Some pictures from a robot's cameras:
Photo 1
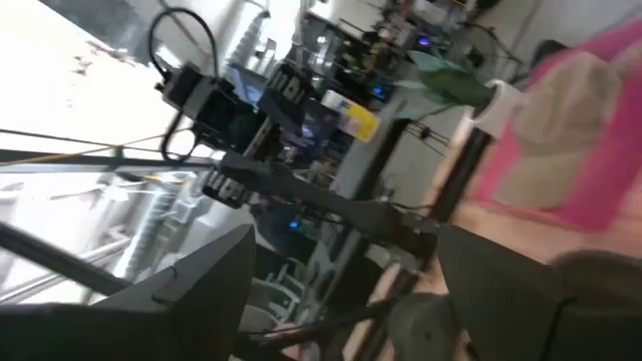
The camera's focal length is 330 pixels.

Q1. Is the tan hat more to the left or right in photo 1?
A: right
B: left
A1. A: right

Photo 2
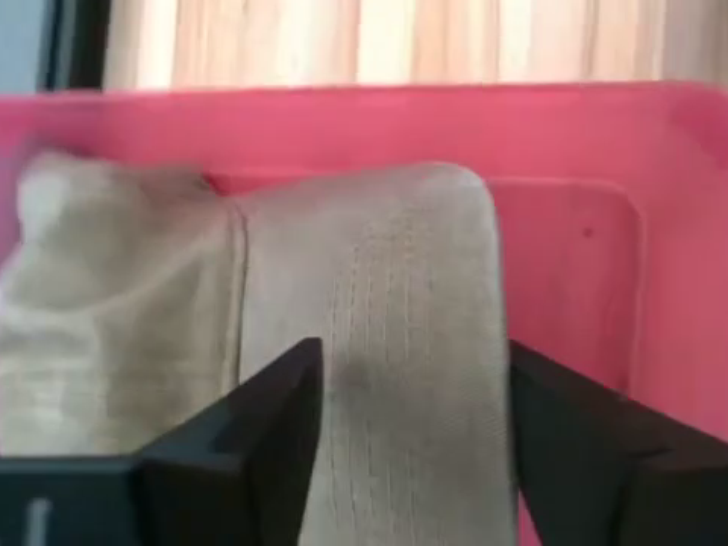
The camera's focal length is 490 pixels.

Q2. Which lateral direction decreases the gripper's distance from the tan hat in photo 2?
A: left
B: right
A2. A: left

